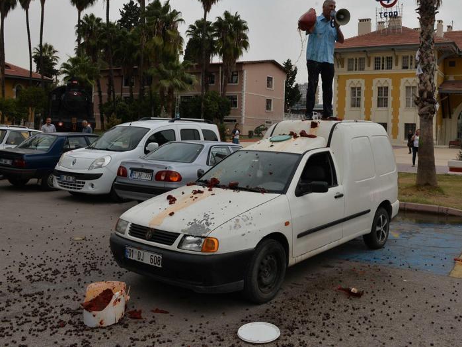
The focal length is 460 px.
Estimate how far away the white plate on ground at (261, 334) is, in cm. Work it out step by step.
Edge pixels: (236, 333), (280, 333)
True size ≈ 36.2 cm
Size in pixels = 280 − 236 = 44 px
Distance from the camera = focal length × true size ÷ size in pixels = 460 × 36.2 ÷ 44 = 378.5 cm
